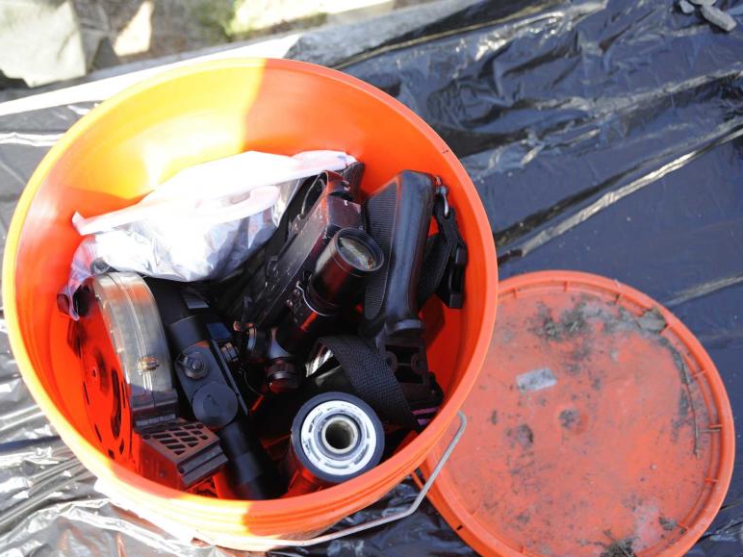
Operator: What distance separates the bucket rim from the camera (centimeters)?
Robot: 55.7
Operator: What distance separates the orange bucket lid from the camera (centimeters)?
Robot: 82.1
Operator: What distance separates the clear plastic bag from the camera (centimeters)?
Robot: 72.4
Operator: What distance separates the surface at (585, 136) from the camera (centimeters)?
Robot: 93.1
Operator: What distance separates the surface at (684, 76) from the camera (centimeters)?
Robot: 95.4
Operator: What distance separates the surface at (36, 467) from the camera (centimeters)?
Robot: 77.6
